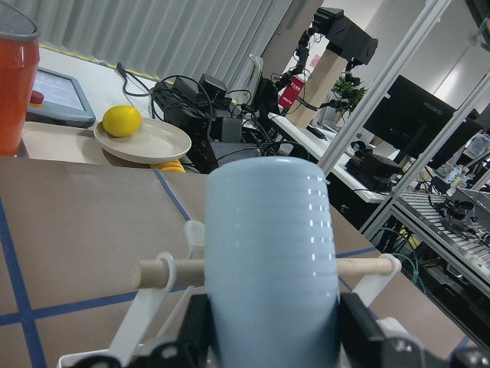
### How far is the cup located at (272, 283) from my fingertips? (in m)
0.039

